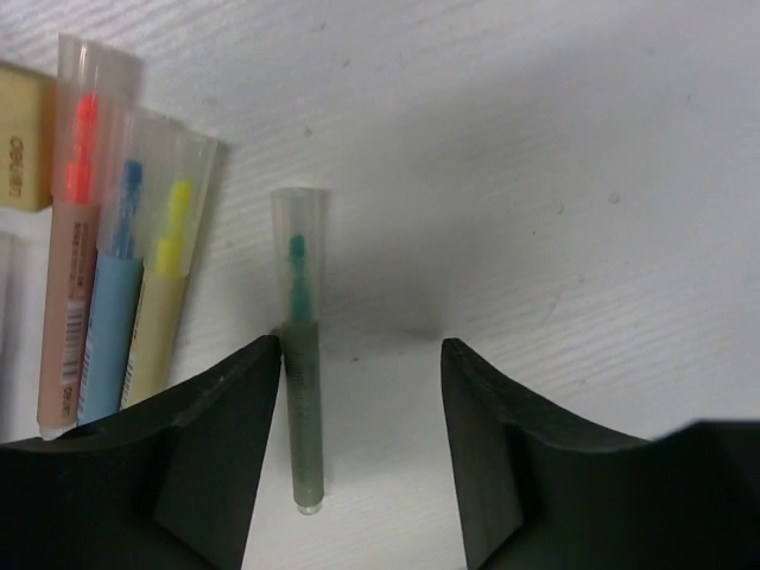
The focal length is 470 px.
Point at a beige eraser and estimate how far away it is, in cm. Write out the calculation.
Pixel: (27, 92)
Endpoints: (27, 70), (27, 210)
Size in pixels = 210 - 70 = 140 px
Real size ~ 3.2 cm
Distance = focal length * real size / size in pixels = 470 * 3.2 / 140 = 10.7 cm
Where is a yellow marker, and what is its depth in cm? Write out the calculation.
Pixel: (175, 230)
Endpoints: (145, 268), (187, 276)
Size in pixels = sqrt((187 - 145)**2 + (276 - 268)**2) = 43 px
Real size ~ 1.1 cm
Distance = focal length * real size / size in pixels = 470 * 1.1 / 43 = 12.0 cm
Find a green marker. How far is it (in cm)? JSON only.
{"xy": [297, 207], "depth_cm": 13.1}
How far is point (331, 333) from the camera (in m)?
0.148
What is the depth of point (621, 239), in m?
0.145
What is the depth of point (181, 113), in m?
0.118
